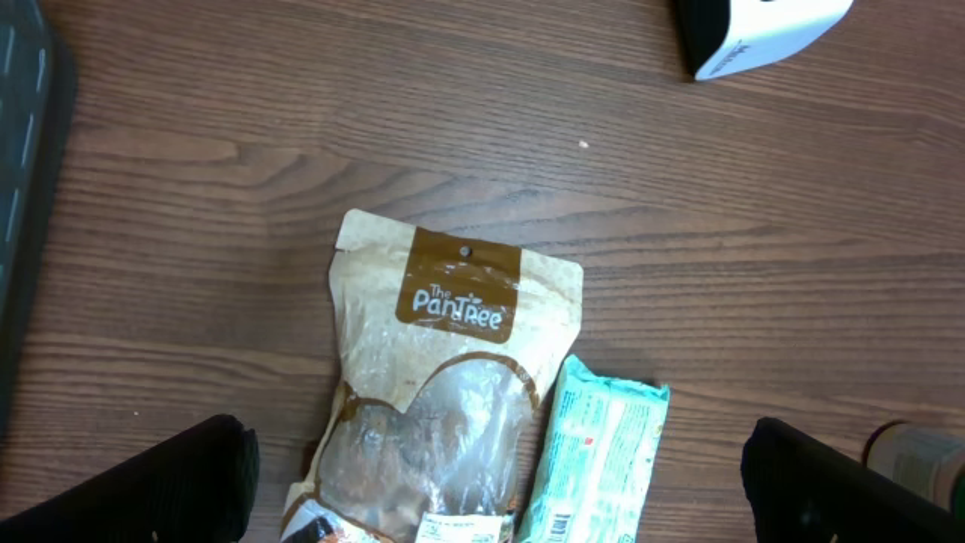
Input: Do we move right or left to line up with the brown pouch near column 453, row 377? Use a full sentence.
Output: From the hand's current position, the brown pouch near column 453, row 377 is to the left.
Input: How much more must the gripper move forward for its fingers to be level with the brown pouch near column 453, row 377? Use a full sentence.
Output: The along-axis distance from the fingertips to the brown pouch near column 453, row 377 works out to 16 cm.
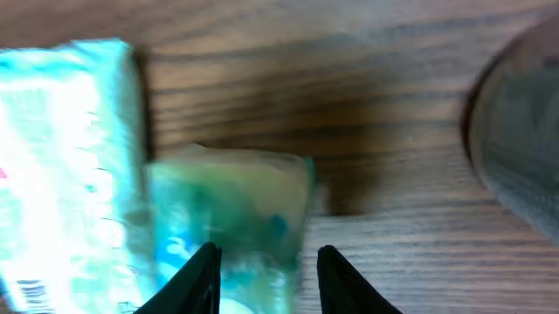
Input: Do we move right or left to line up with the small teal pack? Use a full sentence.
Output: From the hand's current position, the small teal pack is to the left.
